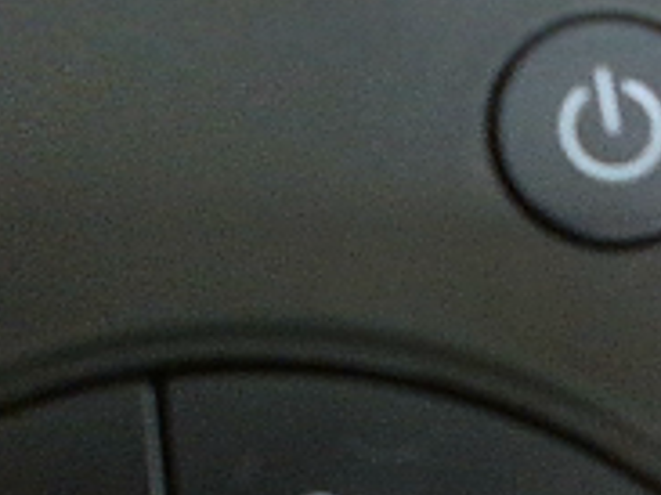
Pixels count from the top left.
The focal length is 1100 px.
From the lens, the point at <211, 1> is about 5.7 centimeters away.
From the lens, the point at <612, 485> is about 5.0 centimeters away.
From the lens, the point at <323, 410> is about 5.1 centimeters away.
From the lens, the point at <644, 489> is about 5.0 centimeters away.
